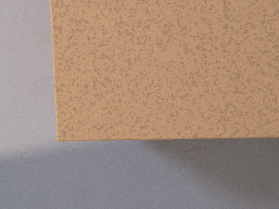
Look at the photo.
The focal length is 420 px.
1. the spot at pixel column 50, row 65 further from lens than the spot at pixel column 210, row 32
yes
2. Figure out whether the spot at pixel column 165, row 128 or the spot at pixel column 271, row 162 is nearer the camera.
the spot at pixel column 165, row 128
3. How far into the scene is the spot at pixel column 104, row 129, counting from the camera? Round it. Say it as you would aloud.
nineteen centimetres
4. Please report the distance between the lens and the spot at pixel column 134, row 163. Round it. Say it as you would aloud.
thirty centimetres
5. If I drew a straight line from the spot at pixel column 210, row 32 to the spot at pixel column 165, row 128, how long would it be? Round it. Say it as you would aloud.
five centimetres
